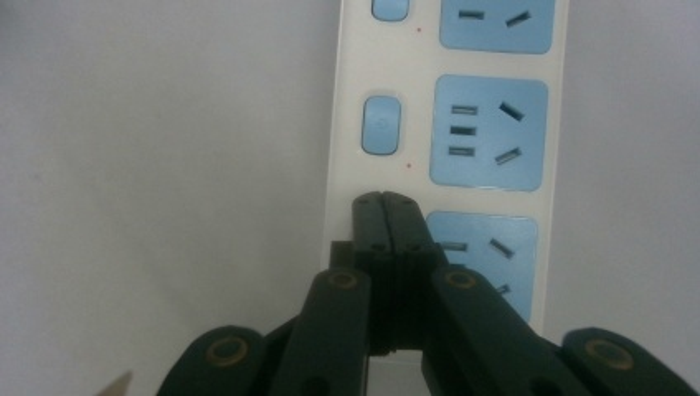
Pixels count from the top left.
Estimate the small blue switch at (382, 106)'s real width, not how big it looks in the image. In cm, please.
~1.1 centimeters
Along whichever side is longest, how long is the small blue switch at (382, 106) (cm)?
~1.8 centimeters
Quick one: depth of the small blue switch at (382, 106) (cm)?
~11.2 centimeters
